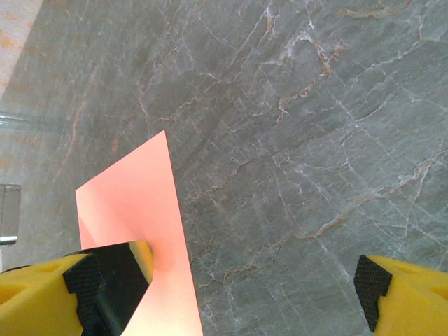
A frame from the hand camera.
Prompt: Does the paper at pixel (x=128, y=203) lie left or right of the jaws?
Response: left

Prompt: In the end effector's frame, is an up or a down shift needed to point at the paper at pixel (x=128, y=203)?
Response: down

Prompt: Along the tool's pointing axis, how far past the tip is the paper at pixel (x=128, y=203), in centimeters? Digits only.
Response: 14.8

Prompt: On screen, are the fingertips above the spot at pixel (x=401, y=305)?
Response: yes

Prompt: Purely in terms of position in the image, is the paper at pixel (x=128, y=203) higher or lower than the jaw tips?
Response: higher

